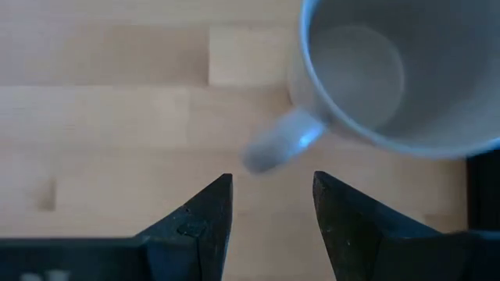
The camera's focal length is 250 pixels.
1. how far from the grey-beige mug near (391, 74) are the gripper tips right now
1) 25.5cm
2) 13.4cm
2)
